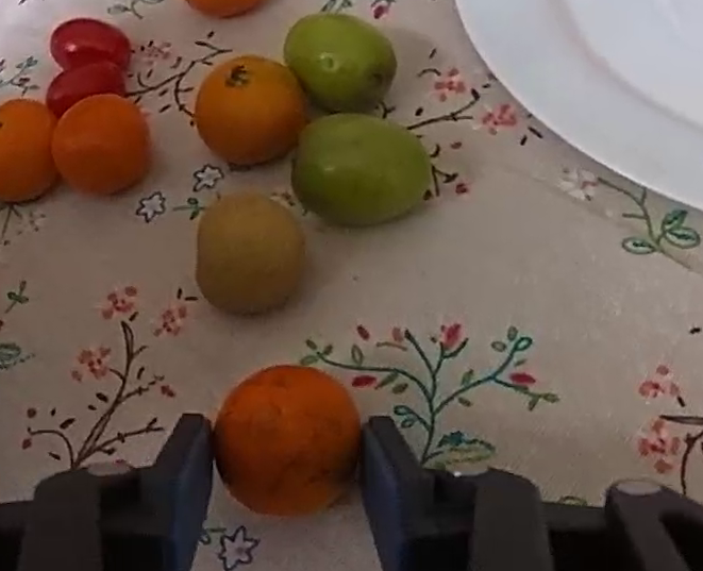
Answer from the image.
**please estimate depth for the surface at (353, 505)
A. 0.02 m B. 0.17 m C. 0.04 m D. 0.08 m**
B

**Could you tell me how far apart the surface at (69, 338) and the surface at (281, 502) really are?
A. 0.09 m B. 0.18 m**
A

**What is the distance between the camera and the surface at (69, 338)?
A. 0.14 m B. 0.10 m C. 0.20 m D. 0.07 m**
C

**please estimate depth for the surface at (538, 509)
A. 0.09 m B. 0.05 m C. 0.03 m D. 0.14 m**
A

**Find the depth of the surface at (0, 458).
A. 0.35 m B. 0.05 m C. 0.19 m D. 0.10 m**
C

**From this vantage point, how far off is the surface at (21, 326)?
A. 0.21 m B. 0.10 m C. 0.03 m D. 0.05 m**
A

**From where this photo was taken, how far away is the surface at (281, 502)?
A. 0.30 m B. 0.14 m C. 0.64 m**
B

